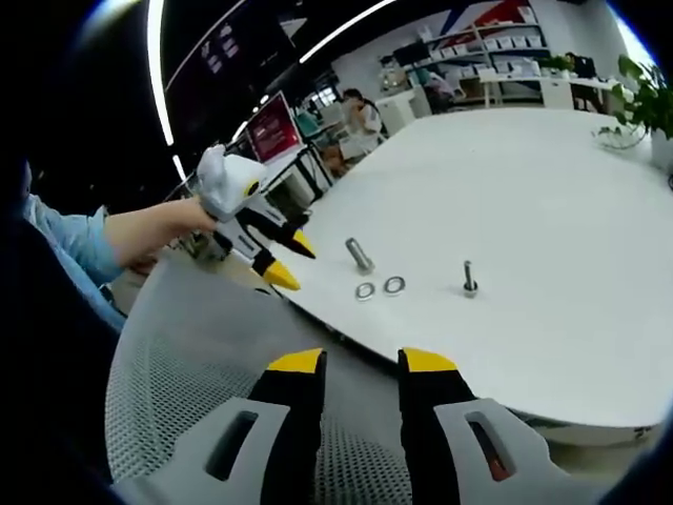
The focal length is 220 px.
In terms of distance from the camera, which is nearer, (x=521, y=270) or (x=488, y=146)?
(x=521, y=270)

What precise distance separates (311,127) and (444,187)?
7.472ft

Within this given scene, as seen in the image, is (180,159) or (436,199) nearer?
(436,199)

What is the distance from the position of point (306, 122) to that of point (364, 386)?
260.6 cm

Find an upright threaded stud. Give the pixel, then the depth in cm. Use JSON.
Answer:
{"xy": [470, 279], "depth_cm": 24.5}

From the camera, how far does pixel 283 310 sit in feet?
1.309

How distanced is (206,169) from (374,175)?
1.929ft

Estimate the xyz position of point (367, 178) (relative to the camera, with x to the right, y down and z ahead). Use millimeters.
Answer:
(56, -252, 713)

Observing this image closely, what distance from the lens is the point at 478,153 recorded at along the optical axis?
511mm

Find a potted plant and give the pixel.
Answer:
[647, 95]

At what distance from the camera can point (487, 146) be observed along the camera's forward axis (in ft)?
1.699

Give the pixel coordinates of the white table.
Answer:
[547,189]

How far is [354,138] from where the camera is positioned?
2232mm

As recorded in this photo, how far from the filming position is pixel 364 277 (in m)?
0.387

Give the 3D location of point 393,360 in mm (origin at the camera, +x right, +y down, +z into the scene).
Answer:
(54, 132, 251)

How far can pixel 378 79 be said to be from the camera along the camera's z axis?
3.736 metres

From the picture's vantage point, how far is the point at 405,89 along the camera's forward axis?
340.6 cm

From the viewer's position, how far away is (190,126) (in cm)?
294.9

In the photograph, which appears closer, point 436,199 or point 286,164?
point 436,199

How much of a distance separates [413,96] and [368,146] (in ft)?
7.193
